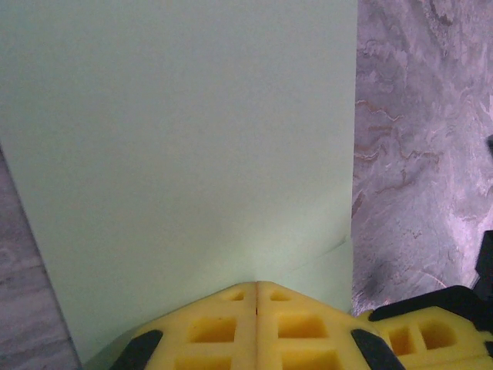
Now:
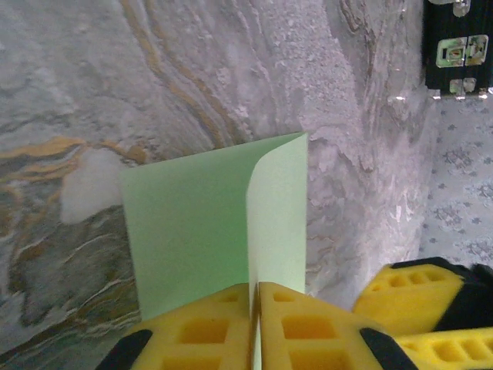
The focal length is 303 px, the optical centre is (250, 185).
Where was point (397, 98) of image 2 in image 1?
out of view
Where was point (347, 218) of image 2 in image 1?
[413, 89]
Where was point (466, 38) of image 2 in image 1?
out of view
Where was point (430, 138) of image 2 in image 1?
out of view
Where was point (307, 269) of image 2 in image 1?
[353, 153]
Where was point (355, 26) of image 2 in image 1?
out of view
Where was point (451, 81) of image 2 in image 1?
out of view
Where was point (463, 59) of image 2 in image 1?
out of view
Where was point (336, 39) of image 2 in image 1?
out of view
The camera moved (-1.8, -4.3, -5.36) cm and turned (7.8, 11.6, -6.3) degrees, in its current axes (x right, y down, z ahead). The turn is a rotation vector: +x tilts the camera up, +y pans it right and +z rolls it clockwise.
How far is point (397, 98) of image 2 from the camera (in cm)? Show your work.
In image 1: out of view, so can't triangulate
Depth ≈ 27.8 cm
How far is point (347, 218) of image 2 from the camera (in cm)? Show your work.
In image 1: (413, 89)
Lens distortion: small
Without the rotation = (413, 89) rotated by (-7.8, -11.6, 6.3) degrees = (344, 152)
Shift in y = 152 - 218 = -66 px
Pixels from centre = 152 - 185 = -33 px
Depth = (focal length × move down - pixels from centre × move ahead) / shift = (303 × (-4.3) - (-33) × (-5.36)) / (-66) = (-1302.9 - 176.88) / (-66) = -1479.78 / (-66) = 22.4 cm
